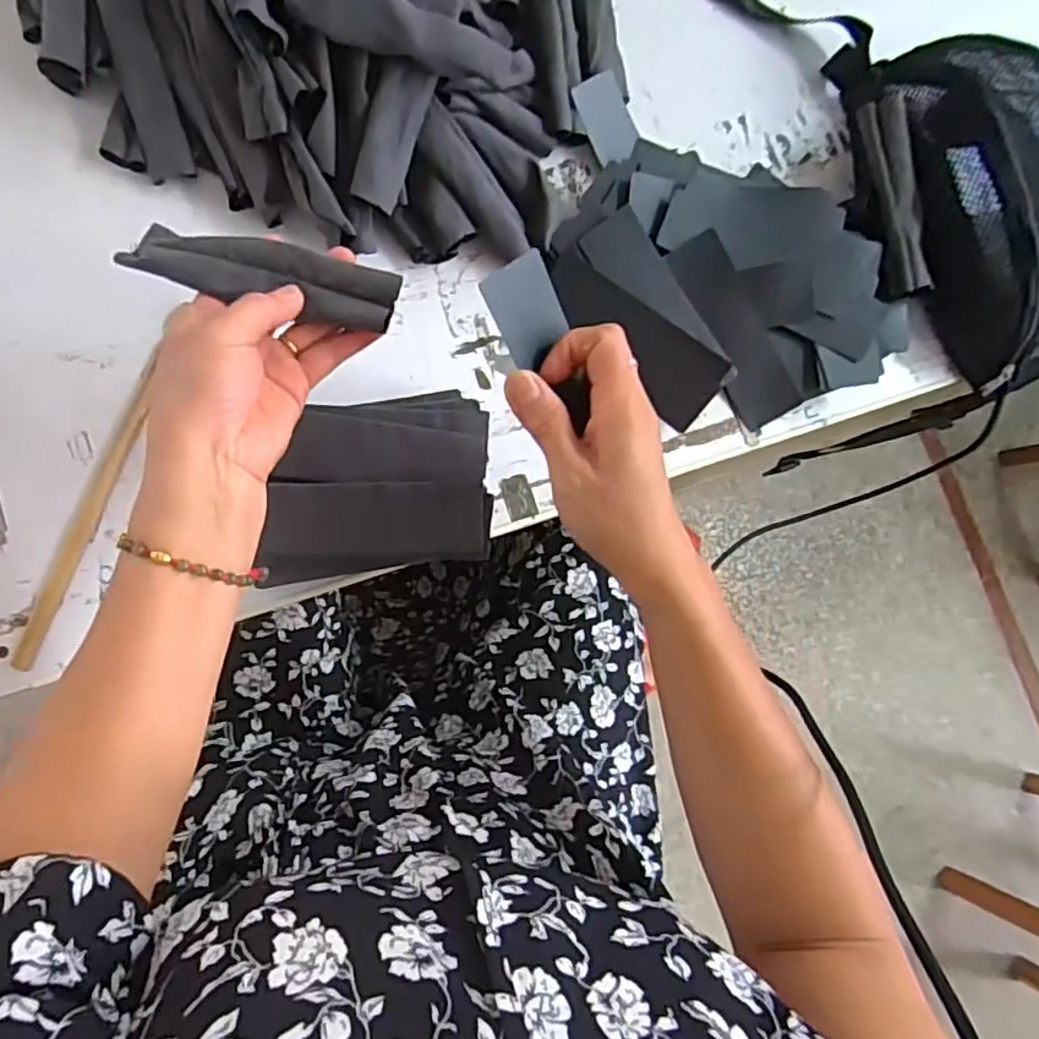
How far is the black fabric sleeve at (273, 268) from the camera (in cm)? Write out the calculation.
Edge pixels: (114, 255), (389, 327)
Real size: about 15.5 cm
Size in the image = sqrt((389 - 114)^2 + (327 - 255)^2) = 284 px
Focal length: about 700 px
Depth = focal length * real size / size in the image = 700 * 15.5 / 284 = 38.2 cm
